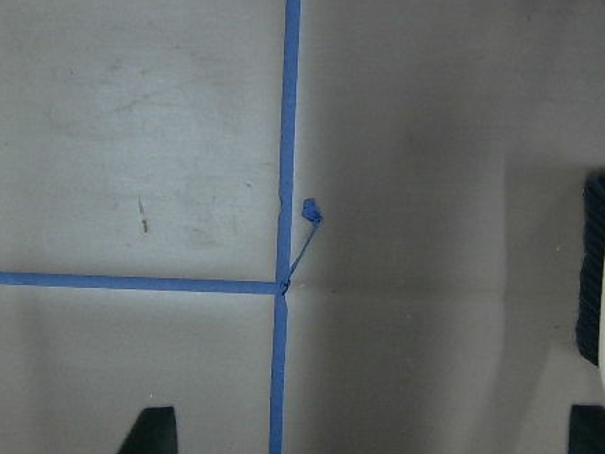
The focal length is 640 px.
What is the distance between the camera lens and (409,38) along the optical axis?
43.2cm

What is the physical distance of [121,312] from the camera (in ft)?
1.62

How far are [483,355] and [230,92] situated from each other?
0.906 ft

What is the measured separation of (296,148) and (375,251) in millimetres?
96

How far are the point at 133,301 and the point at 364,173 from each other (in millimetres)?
198

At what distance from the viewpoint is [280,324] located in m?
0.49

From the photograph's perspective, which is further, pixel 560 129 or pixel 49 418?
pixel 49 418

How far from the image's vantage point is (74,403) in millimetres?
518

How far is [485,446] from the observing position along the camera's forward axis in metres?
0.52

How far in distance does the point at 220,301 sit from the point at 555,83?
0.950 feet

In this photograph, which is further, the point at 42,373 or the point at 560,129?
the point at 42,373

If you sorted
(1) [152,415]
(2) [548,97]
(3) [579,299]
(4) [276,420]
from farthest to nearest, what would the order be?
(4) [276,420]
(3) [579,299]
(2) [548,97]
(1) [152,415]

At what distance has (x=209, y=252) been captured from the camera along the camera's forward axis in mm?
480

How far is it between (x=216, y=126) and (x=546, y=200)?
0.800 feet

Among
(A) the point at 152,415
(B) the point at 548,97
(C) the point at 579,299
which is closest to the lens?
(A) the point at 152,415

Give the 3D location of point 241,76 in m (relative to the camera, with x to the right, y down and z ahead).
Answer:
(-0.042, -0.104, 0.443)

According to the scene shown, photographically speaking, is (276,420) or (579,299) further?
(276,420)

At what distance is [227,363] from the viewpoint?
1.658 feet

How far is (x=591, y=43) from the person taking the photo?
43.0cm

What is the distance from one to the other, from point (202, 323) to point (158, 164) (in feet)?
0.41

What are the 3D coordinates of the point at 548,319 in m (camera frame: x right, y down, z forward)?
(0.188, 0.070, 0.488)

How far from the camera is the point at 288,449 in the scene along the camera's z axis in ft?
1.72

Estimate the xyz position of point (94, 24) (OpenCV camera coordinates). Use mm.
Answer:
(-141, -138, 435)
